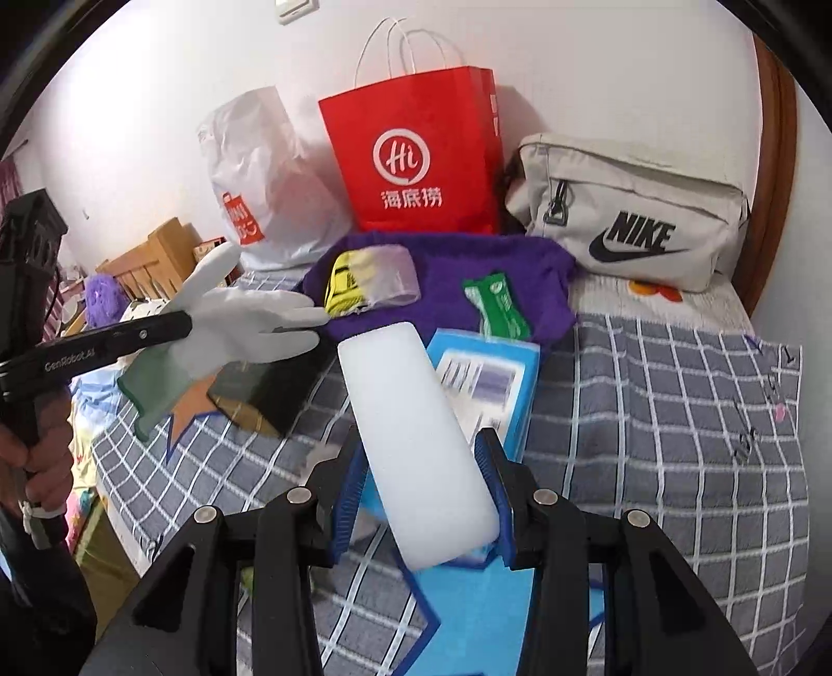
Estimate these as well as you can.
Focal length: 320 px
Q: Suppose the white foam block @ (434, 496) gets carried past the grey Nike pouch to its far side. Would it go right or left across the image?
A: right
Q: To correct an aim that landed on the white foam block @ (434, 496) when the grey Nike pouch was the target, which way in the image should it move, left or right?
A: right
Q: Under the rule 'ignore the grey Nike pouch unless it is the nearer of it and the white foam block @ (434, 496) to the lens', is the grey Nike pouch ignored?
A: yes
Q: Suppose you list the objects from nearest to farthest relative to the camera. Is the white foam block @ (434, 496) listed earlier than the green packet @ (489, 294)?
A: yes
Q: A curtain is lowered over the photo from its top edge. Which of the white foam block @ (434, 496) or the green packet @ (489, 294) gets covered first?
A: the green packet
